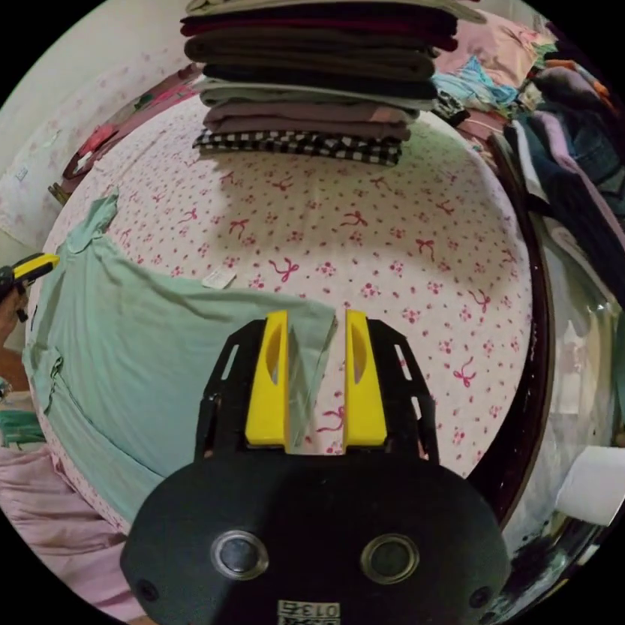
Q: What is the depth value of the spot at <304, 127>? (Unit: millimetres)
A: 240
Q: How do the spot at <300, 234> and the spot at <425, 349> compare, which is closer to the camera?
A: spot at <425, 349>
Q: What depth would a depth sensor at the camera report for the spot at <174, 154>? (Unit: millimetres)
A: 320
